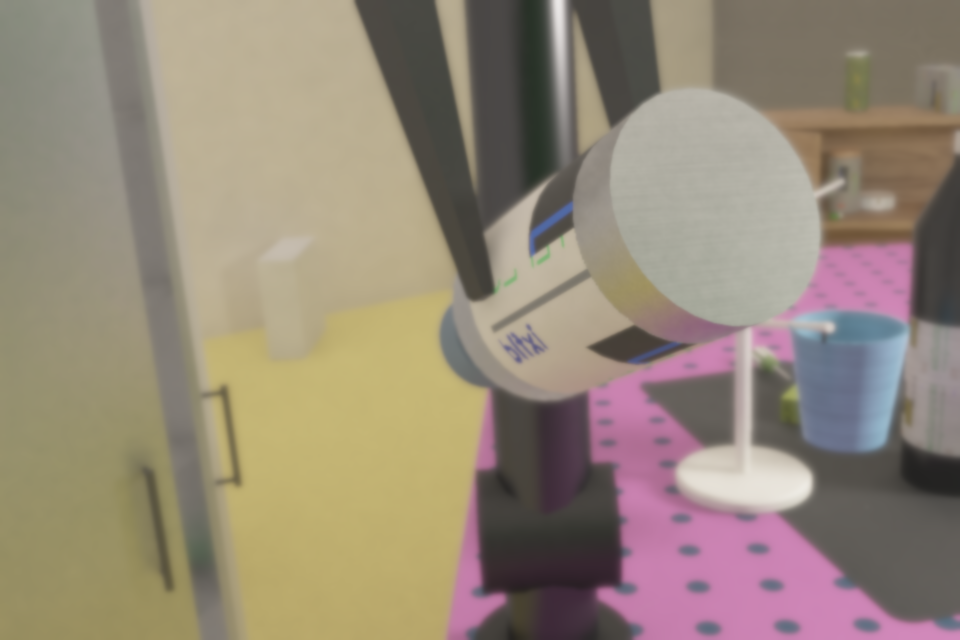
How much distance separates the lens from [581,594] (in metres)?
0.67

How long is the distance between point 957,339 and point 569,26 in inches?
19.24

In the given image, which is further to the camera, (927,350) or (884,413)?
(927,350)

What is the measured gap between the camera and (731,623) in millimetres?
756

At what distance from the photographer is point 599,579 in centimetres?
65.0

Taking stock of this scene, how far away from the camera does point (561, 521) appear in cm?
64.1

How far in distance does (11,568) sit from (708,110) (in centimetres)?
112.6

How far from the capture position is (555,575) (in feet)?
2.12

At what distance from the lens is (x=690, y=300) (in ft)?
0.65

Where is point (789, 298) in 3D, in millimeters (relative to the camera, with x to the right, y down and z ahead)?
(61, -4, 208)

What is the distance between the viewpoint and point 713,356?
1304 mm

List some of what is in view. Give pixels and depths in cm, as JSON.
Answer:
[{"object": "bottle", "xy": [640, 251], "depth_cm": 19.6}]

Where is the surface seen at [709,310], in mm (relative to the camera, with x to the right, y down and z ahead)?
(44, -2, 199)

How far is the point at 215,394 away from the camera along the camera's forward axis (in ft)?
4.62

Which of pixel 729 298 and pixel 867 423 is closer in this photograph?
pixel 729 298

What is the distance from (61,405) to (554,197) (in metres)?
1.02

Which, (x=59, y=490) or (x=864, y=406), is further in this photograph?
(x=59, y=490)

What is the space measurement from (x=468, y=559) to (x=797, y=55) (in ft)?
14.18
